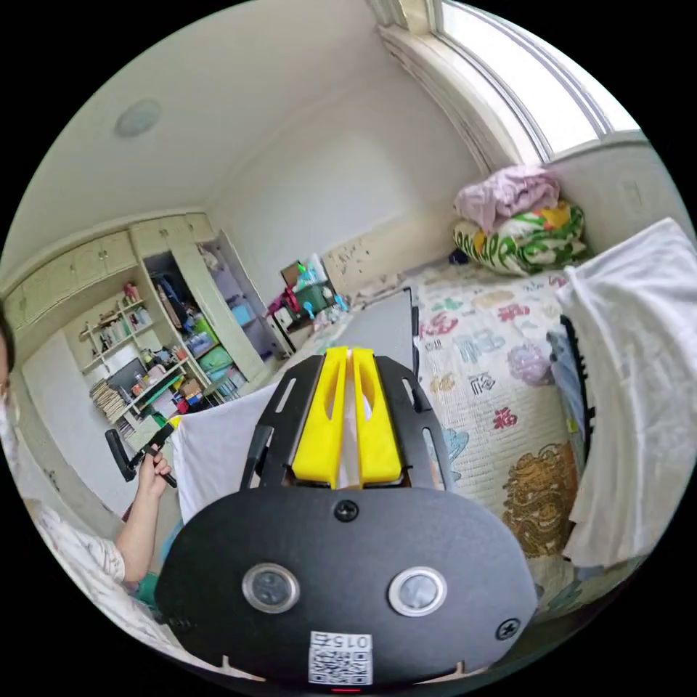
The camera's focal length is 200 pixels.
true distance the spot at pixel (x=258, y=189) to the spot at pixel (x=330, y=230) - 161 cm
Euclidean distance the spot at pixel (x=432, y=255) to the spot at pixel (x=372, y=298) - 107 cm
nearer to lens (the spot at pixel (x=183, y=293) / the spot at pixel (x=372, y=298)) - the spot at pixel (x=372, y=298)
foreground pick, the spot at pixel (x=432, y=255) vs the spot at pixel (x=164, y=337) - the spot at pixel (x=432, y=255)
lens-to-spot at pixel (x=258, y=189) distance - 263 cm
depth reading for the spot at pixel (x=330, y=230) - 272 cm
the spot at pixel (x=180, y=274) camera depth - 281 cm
estimated 3D distance, the spot at pixel (x=183, y=293) to the spot at pixel (x=180, y=274) - 36 cm
